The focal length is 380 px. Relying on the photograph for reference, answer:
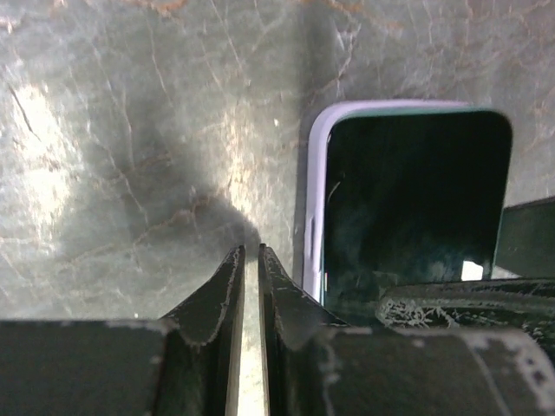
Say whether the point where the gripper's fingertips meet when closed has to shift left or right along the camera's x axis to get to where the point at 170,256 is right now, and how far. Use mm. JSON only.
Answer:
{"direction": "left", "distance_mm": 31}

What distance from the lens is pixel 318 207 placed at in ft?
0.493

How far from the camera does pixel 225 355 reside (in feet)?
0.213

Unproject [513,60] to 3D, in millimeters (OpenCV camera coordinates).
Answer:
(104, -65, 170)

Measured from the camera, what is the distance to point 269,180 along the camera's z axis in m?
0.146

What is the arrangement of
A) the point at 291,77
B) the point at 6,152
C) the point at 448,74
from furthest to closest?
the point at 448,74, the point at 291,77, the point at 6,152

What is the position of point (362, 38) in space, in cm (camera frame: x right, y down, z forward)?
(3.1, -6.3, 14.1)

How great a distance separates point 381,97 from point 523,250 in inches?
3.36

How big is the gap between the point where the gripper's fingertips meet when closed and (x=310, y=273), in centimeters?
2.8

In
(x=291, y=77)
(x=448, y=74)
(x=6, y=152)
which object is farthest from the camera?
(x=448, y=74)

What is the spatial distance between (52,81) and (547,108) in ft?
0.699

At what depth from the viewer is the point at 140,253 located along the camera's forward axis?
137mm

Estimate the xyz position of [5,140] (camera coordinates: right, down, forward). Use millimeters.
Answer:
(-84, -21, 109)

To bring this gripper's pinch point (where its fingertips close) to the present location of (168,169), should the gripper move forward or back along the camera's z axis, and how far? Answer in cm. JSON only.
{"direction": "back", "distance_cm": 1.8}

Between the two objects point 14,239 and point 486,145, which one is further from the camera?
point 486,145

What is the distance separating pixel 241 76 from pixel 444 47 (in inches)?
3.39

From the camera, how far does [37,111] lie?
0.110 m

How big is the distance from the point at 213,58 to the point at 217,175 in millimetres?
40

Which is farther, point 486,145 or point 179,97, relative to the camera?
point 486,145

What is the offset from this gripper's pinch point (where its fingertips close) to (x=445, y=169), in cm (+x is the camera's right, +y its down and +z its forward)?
(8.0, -3.5, 1.0)

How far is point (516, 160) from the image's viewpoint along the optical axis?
191mm

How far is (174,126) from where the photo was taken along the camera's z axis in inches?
4.99

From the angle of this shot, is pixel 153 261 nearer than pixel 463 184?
Yes

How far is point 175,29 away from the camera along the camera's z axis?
0.117m

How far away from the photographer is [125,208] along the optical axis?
129 mm

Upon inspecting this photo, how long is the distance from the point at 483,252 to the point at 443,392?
0.160 meters

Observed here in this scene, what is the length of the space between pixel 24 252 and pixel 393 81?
0.150 m
